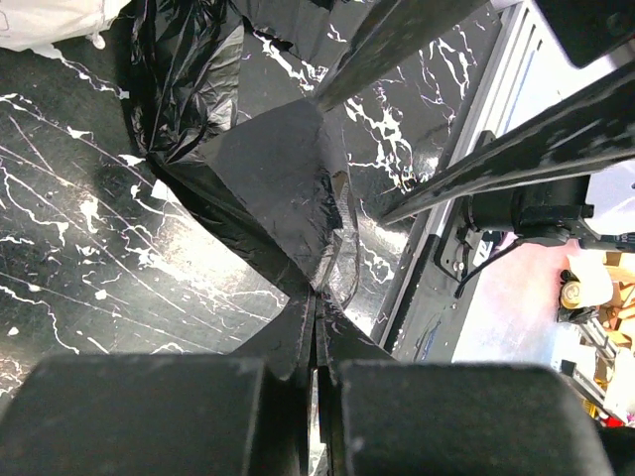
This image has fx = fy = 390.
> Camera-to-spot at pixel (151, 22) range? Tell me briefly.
Approximately 246 mm.
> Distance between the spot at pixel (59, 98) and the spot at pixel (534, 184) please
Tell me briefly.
They're about 436 mm apart.
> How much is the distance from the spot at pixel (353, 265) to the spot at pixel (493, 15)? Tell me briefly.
They're about 537 mm apart.
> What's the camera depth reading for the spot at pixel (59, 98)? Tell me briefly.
That's 229 mm.
